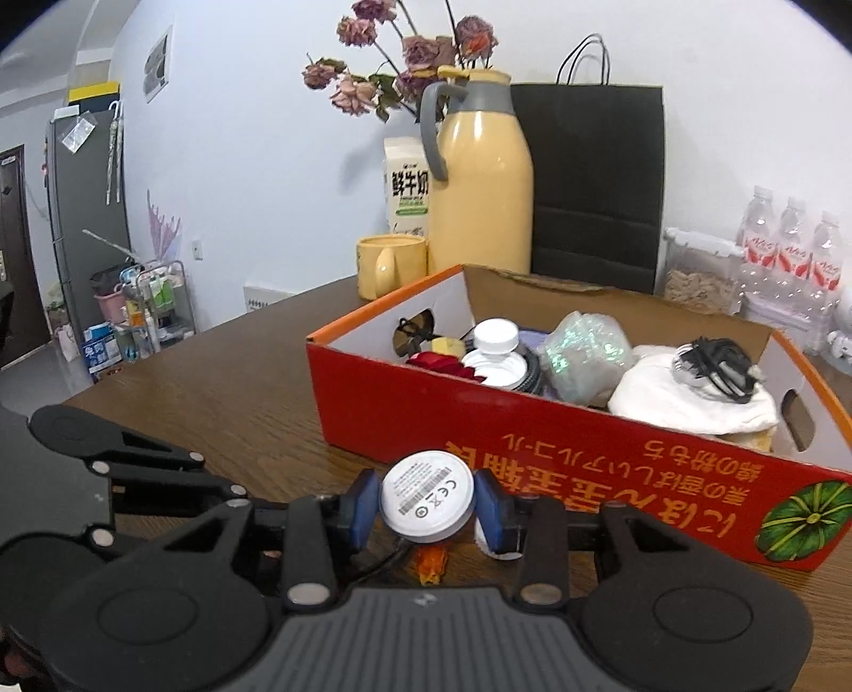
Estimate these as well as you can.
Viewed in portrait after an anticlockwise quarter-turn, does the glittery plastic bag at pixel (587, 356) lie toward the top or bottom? top
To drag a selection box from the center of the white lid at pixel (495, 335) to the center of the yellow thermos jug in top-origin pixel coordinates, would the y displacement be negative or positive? negative
